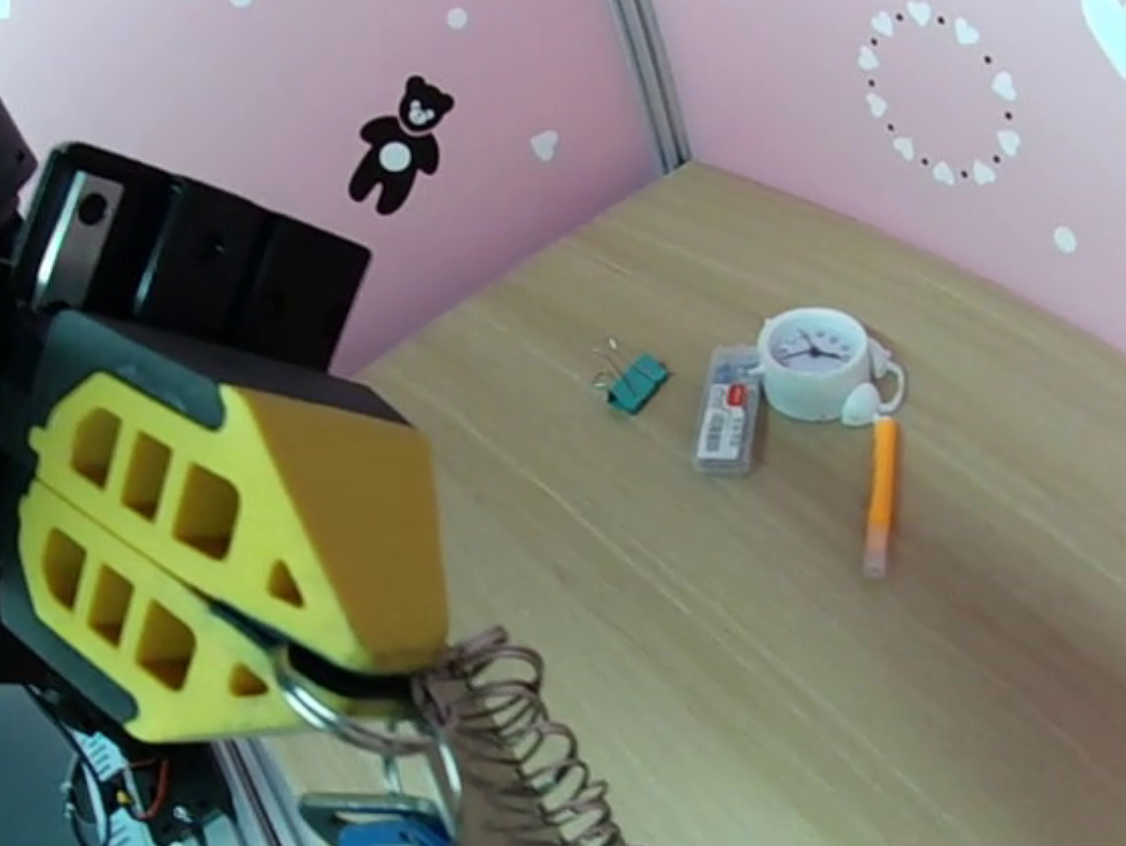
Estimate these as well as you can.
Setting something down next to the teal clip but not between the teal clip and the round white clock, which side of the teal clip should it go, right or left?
left

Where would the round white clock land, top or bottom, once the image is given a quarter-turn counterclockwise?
top

